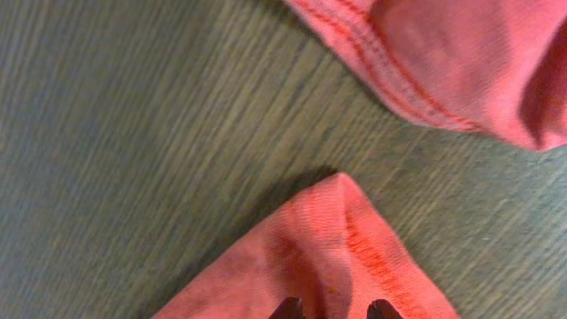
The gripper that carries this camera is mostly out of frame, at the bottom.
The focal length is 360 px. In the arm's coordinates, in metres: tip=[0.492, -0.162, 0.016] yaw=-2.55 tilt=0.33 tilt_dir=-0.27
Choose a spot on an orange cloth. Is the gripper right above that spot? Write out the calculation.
Orange cloth: at (322, 253)
Where the gripper would land: (343, 292)
Gap right in the picture ≈ -0.006 m
Gap up in the picture ≈ 0.011 m
Picture right, in the arm's axes = (cos(yaw), sin(yaw)) = (cos(-2.55), sin(-2.55)) = (-0.830, -0.558)
Picture up, in the arm's axes = (-sin(yaw), cos(yaw)) = (0.558, -0.830)
Move = gap right · picture right + gap up · picture up = -0.006 · (-0.830, -0.558) + 0.011 · (0.558, -0.830) = (0.011, -0.006) m
Goal = tip + move = (0.492, -0.162) + (0.011, -0.006) = (0.503, -0.168) m
Distance to move = √(0.011² + (-0.006)²) = 0.013 m
Lined up (within 0.02 m)? 0.013 < 0.02, so yes
